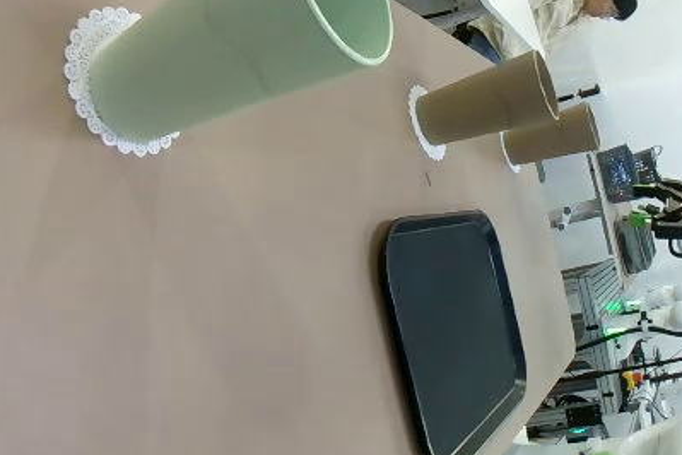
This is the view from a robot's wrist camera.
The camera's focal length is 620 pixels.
[request] Imagine walking toward the camera from a point far beyond both objects along its line of sight. Which would you reach first, the mint cup at (288,14) or the tan cup at (511,94)?
[reply] The tan cup.
[request] Pulled directly away from the camera, would the mint cup at (288,14) lead the way ahead of the tan cup at (511,94)?
[reply] No.
[request] In a left-right flipped copy of this picture, which side would the mint cup at (288,14) be on relative to the tan cup at (511,94), right or left?
[reply] Right.
[request] Seen from the camera, is the motion right or left when the hand shifts sideways from where the mint cup at (288,14) is to where the tan cup at (511,94) is?
[reply] Right.
[request] If the robot kept only the left half of the image, would the part of the coaster at (101,26) still be visible?
[reply] Yes.
